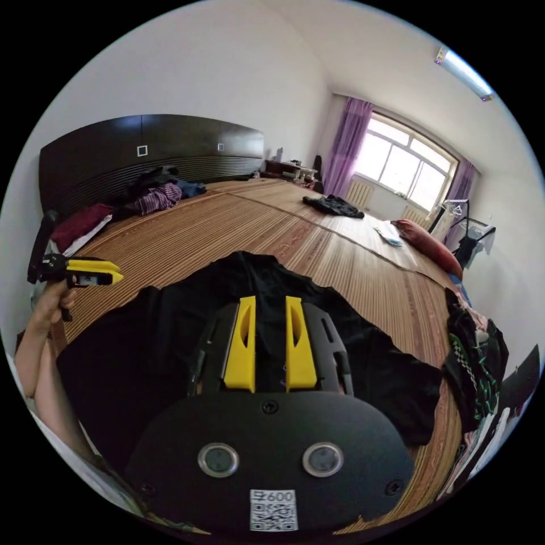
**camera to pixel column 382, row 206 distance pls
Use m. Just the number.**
3.192

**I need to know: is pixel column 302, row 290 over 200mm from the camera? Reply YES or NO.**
YES

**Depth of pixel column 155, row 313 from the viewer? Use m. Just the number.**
0.284

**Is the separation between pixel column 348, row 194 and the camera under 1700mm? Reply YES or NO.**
NO

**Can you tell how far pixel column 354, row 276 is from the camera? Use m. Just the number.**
0.533

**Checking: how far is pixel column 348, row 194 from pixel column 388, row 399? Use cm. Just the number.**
428.7

